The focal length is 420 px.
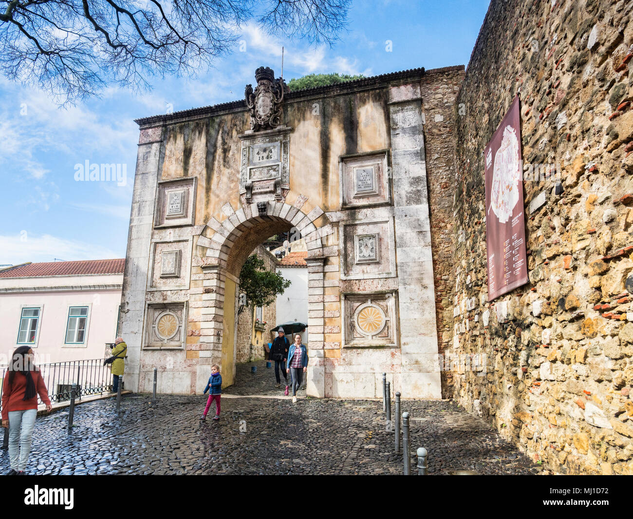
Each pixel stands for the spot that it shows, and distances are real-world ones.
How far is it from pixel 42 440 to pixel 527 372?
7243 mm

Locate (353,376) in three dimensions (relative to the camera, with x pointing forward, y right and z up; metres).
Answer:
(10.10, 0.88, -2.81)

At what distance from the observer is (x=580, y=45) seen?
4113mm

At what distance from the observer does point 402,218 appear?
10.6 meters

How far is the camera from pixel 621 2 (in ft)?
11.4

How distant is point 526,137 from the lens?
213 inches

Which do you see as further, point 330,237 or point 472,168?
point 330,237

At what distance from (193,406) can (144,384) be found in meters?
2.96

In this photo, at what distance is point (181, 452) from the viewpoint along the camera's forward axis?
18.7 ft

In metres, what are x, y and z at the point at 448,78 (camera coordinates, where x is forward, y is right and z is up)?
(10.96, 3.45, 4.72)

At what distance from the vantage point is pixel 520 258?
538 cm

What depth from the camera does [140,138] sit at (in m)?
13.4

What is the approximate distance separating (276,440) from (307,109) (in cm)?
895

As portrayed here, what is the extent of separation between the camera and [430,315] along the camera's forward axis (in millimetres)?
9945

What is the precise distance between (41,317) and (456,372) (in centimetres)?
1884

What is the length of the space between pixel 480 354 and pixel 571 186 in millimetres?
4012

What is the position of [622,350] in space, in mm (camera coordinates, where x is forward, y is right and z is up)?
(3359, 2445, -725)

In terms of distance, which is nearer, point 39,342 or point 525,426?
point 525,426

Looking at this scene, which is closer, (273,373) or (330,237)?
(330,237)

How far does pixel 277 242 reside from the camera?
1352 inches

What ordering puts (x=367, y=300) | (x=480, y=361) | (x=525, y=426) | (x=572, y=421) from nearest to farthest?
(x=572, y=421), (x=525, y=426), (x=480, y=361), (x=367, y=300)

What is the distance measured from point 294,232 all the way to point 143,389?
239 inches

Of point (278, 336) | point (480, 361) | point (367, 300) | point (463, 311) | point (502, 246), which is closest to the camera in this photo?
point (502, 246)
